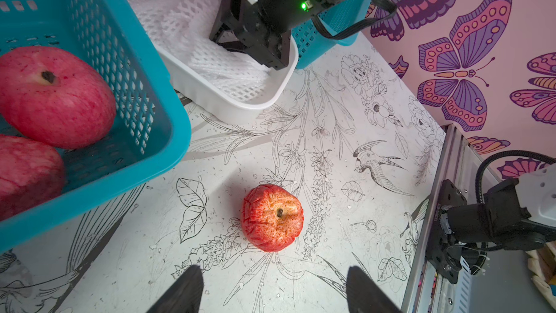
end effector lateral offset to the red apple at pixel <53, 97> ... 166 mm to the left
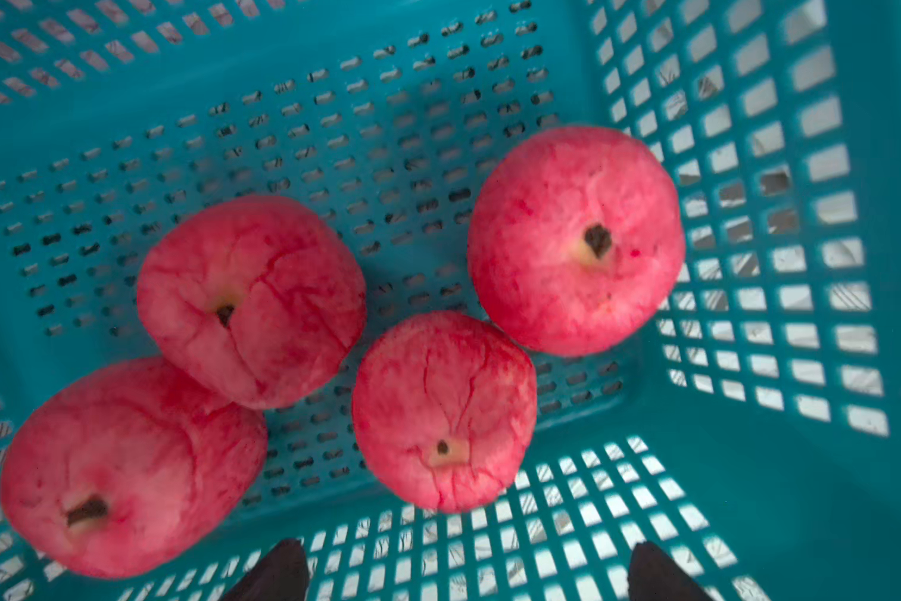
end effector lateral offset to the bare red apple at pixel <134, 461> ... 105 mm to the left
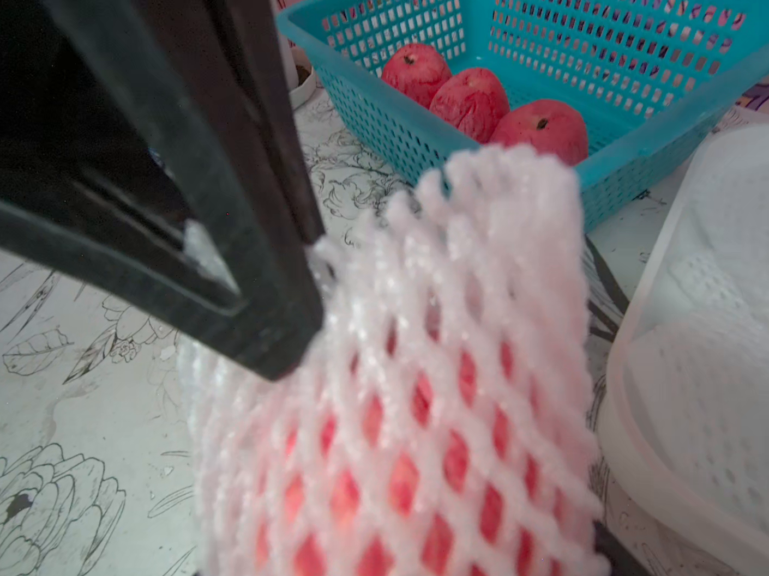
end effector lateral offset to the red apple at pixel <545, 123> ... 84 mm to the right
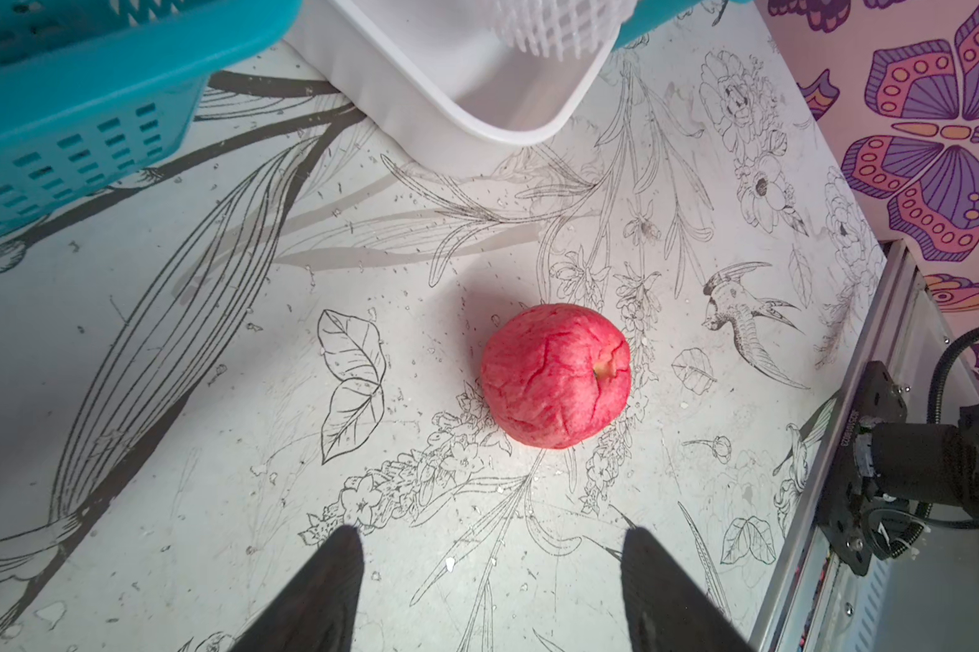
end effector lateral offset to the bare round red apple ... 28 mm to the right
